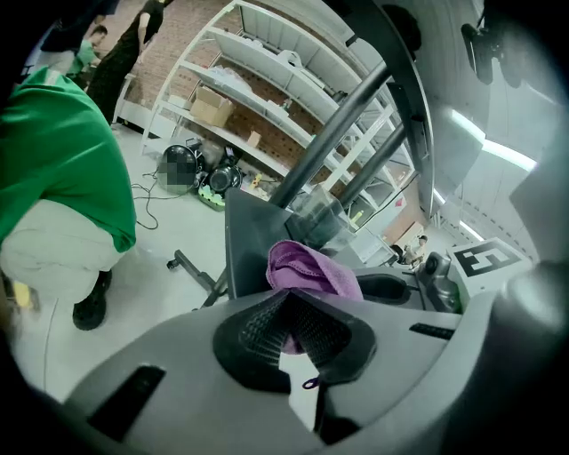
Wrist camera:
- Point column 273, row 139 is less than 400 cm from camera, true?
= yes
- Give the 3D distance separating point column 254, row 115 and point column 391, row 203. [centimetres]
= 236
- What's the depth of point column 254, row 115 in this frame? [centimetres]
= 141
